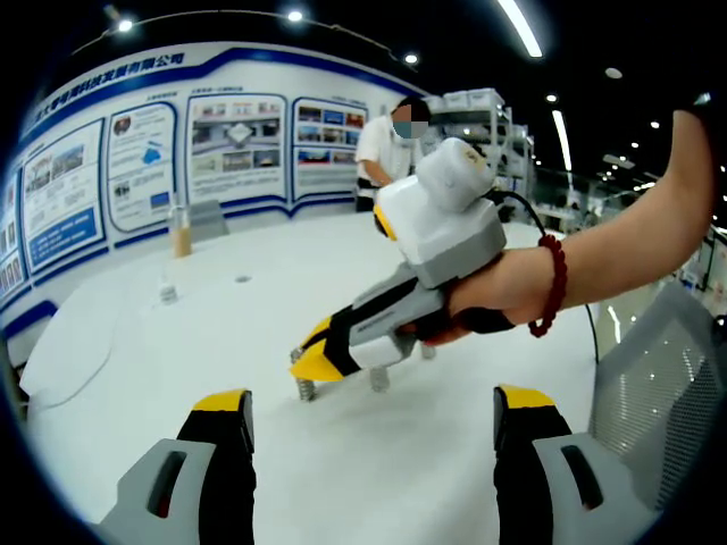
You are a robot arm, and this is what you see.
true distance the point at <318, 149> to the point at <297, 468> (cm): 257.1
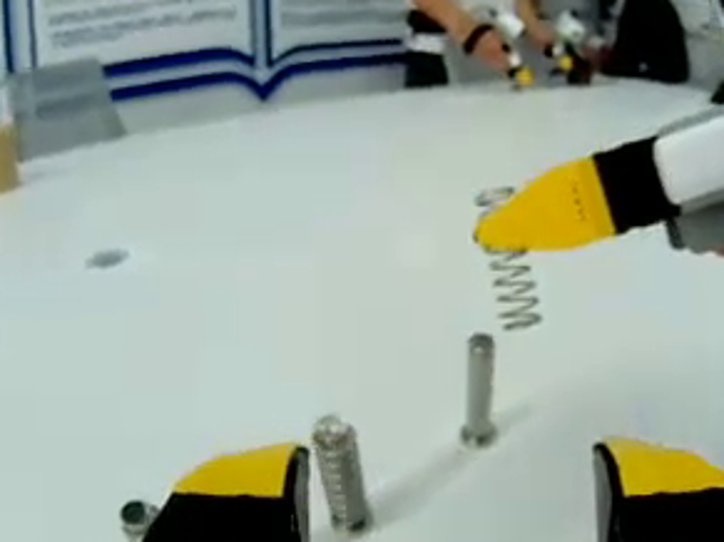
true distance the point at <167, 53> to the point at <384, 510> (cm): 213.5
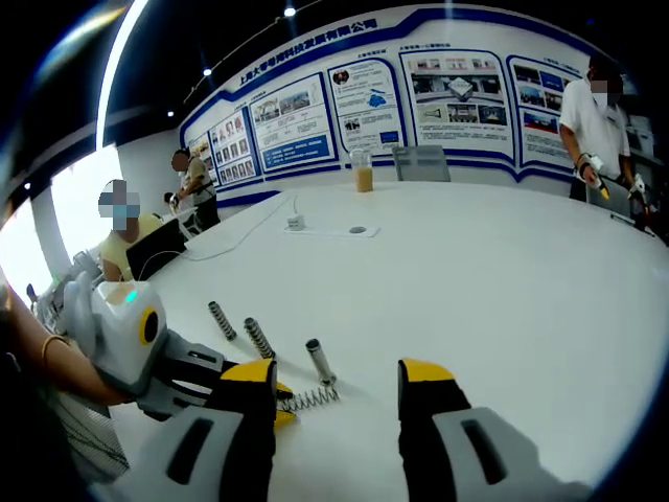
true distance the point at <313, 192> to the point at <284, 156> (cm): 189.0
